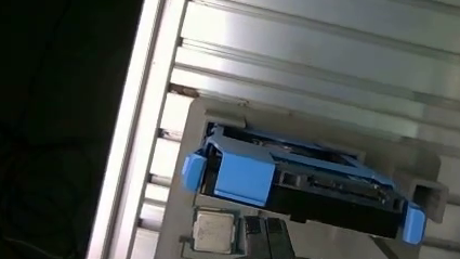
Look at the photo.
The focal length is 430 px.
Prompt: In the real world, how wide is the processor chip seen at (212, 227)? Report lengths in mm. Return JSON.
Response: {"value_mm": 34}

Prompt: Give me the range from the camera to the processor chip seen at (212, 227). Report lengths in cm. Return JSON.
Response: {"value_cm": 34.7}

